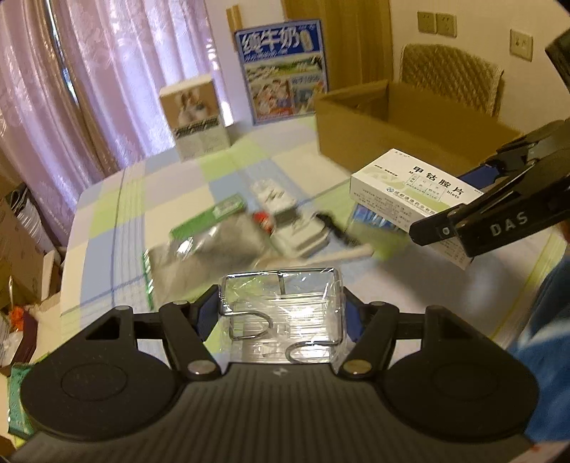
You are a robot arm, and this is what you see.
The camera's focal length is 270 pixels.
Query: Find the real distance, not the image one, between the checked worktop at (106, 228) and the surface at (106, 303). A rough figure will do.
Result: 203 mm
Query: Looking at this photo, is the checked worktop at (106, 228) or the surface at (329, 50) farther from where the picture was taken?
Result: the surface at (329, 50)
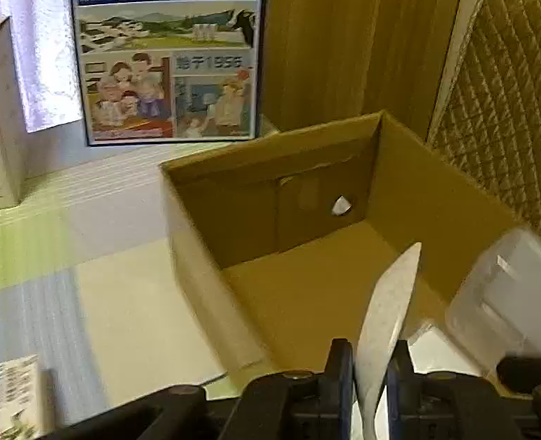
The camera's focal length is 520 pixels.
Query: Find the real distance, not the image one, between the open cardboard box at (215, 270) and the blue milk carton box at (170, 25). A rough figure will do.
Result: 355 mm
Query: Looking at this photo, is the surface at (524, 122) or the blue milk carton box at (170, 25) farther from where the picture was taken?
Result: the surface at (524, 122)
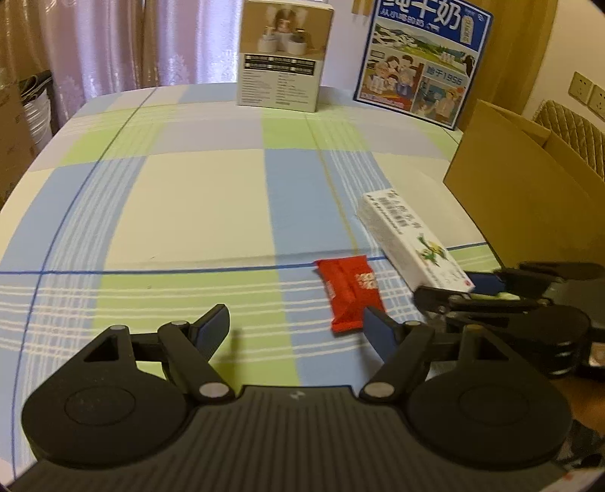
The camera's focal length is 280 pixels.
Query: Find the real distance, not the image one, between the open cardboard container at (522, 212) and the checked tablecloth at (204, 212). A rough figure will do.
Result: 311 mm
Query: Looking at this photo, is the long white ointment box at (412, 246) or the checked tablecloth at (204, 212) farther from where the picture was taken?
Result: the checked tablecloth
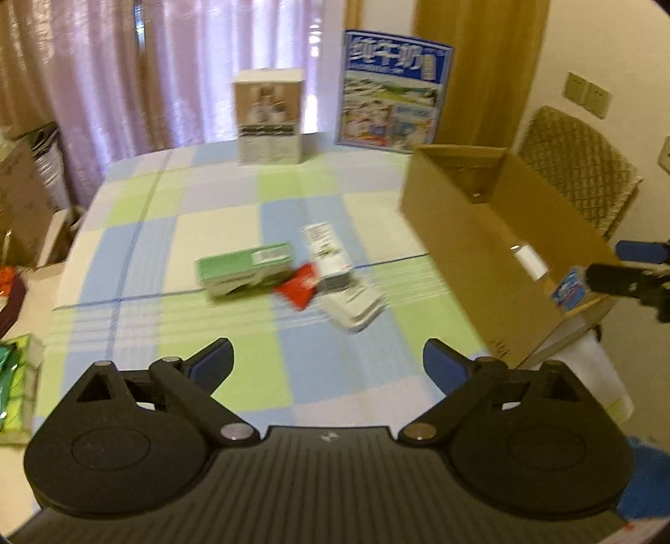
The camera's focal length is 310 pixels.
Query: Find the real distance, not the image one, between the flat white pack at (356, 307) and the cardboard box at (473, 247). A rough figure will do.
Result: 156 mm
